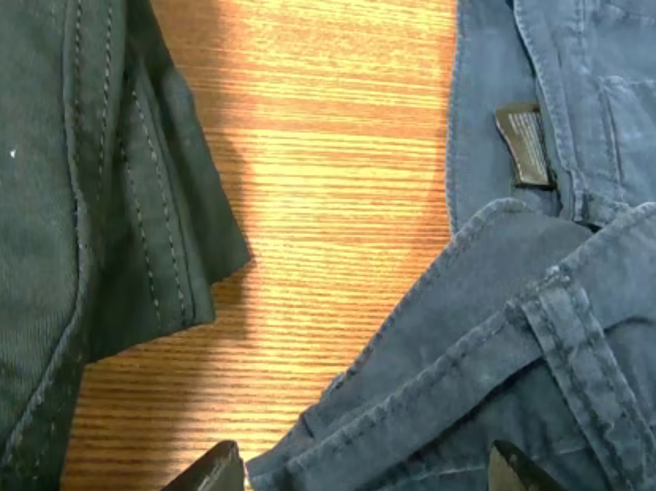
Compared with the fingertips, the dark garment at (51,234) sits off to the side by 5.9 cm to the left.
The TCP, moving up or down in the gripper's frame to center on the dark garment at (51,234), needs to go 3.9 cm up.
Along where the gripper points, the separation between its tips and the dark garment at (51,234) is 1.9 cm.
